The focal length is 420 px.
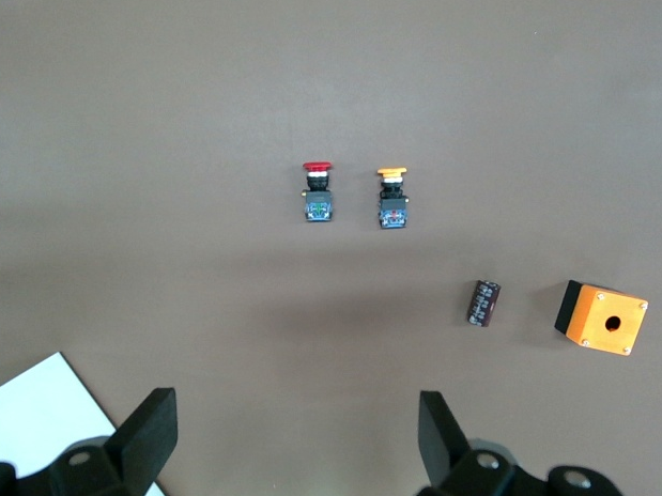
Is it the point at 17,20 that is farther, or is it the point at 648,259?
the point at 648,259

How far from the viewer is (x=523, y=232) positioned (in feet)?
1.93

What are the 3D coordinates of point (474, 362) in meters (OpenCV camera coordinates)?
(0.216, 0.173, 0.621)

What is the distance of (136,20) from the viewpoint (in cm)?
54.0

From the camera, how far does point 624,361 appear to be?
621mm

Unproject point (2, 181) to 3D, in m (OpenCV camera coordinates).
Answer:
(-0.463, -0.094, 0.575)

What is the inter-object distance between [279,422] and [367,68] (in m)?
0.53

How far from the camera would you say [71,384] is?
0.60 meters

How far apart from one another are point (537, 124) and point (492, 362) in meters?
0.35

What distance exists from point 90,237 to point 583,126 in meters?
0.71

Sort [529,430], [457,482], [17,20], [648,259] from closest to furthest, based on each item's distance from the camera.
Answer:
[457,482] < [17,20] < [648,259] < [529,430]

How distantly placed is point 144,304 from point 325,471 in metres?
0.39

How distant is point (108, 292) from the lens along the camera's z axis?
1.978 feet

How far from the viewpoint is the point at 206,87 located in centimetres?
55.4

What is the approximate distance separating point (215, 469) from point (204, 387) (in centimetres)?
14.3

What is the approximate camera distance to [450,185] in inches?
22.69

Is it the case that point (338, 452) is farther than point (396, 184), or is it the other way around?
point (338, 452)

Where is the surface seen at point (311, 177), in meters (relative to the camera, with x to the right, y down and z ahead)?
(-0.026, -0.093, 0.550)

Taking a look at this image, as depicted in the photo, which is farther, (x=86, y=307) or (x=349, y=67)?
(x=86, y=307)

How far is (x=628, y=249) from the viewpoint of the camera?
59.2 centimetres

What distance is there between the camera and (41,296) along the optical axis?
604mm

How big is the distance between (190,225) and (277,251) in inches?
5.06

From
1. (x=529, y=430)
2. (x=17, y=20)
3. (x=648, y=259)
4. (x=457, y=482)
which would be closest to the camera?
(x=457, y=482)
